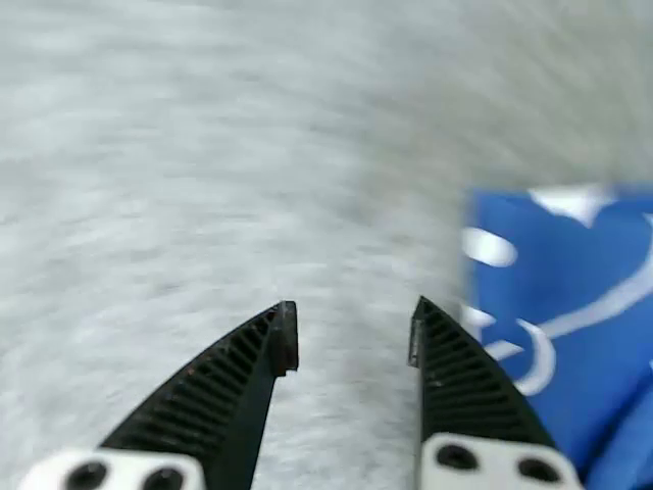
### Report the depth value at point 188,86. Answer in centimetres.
15 centimetres

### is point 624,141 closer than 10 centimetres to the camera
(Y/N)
N

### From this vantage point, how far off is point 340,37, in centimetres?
14 centimetres

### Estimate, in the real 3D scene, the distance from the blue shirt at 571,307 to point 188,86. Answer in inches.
6 inches

